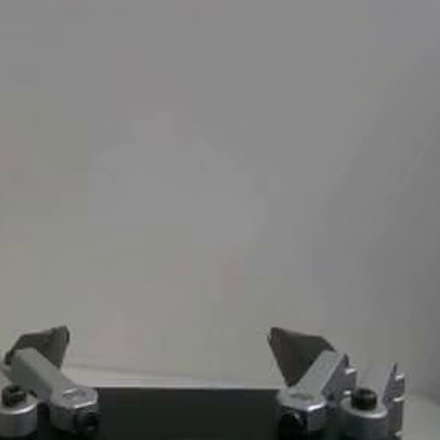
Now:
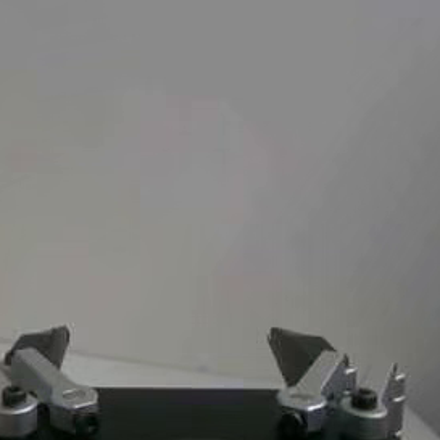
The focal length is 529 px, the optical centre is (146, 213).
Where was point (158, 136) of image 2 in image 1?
[172, 153]
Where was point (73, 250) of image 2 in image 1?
[98, 269]
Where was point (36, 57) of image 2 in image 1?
[49, 86]
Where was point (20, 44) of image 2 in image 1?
[33, 75]
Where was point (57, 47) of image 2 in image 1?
[69, 76]
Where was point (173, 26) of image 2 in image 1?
[178, 47]
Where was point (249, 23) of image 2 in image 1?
[251, 38]
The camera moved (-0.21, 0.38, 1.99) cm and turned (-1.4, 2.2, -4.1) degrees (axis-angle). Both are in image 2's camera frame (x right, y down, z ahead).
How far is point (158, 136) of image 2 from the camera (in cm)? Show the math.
In image 1: (172, 153)
Lens distortion: small
Without the rotation = (172, 153) rotated by (1.4, -2.2, 4.1) degrees = (156, 141)
Shift in y = 141 - 136 = 5 px, too small to triangulate
Estimated depth ≈ 64.2 cm
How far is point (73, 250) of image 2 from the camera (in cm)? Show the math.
In image 1: (98, 269)
Lens distortion: small
Without the rotation = (98, 269) rotated by (1.4, -2.2, 4.1) degrees = (74, 252)
Shift in y = 252 - 250 = 2 px, too small to triangulate
Estimated depth ≈ 66.0 cm
